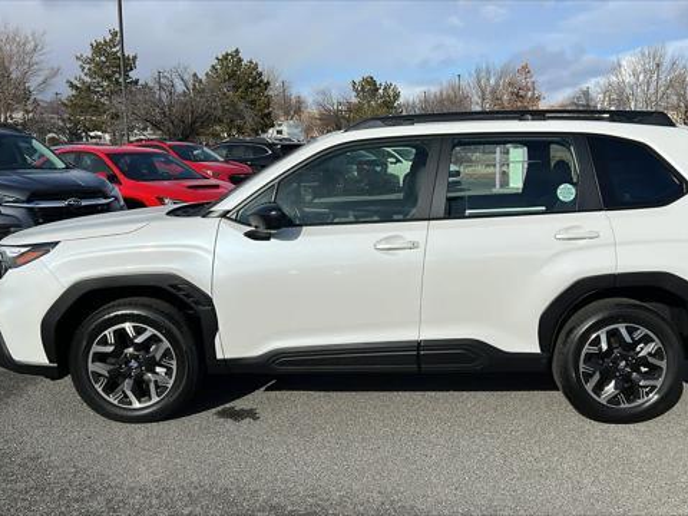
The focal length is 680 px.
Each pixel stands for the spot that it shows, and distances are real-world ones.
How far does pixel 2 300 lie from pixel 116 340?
731mm

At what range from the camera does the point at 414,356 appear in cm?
393

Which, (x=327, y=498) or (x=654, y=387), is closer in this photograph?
(x=327, y=498)

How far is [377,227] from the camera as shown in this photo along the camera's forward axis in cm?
388

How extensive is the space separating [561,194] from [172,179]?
24.7 feet

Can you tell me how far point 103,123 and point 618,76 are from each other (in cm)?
3655

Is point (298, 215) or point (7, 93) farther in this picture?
point (7, 93)

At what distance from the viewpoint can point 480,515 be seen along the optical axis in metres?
3.08

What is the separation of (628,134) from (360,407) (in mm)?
2347

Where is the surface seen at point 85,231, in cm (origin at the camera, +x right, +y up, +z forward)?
(-154, 16, 415)

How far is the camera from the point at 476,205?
3.94m

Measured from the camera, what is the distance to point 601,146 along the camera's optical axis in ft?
13.1

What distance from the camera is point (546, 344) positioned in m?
3.94

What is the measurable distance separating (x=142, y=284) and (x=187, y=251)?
0.32 meters

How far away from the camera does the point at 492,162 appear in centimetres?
404

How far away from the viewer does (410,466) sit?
354 cm

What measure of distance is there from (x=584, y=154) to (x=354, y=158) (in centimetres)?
137

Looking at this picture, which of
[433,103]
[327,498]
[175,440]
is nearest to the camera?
[327,498]

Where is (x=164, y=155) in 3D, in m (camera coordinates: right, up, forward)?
(-2.90, 1.66, 11.16)

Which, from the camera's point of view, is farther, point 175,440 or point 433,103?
point 433,103

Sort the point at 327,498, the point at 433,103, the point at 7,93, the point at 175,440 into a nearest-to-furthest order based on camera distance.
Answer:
the point at 327,498 < the point at 175,440 < the point at 7,93 < the point at 433,103

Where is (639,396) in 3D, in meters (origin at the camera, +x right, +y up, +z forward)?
(1.76, -0.82, 3.96)

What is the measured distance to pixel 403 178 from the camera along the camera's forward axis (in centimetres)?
403
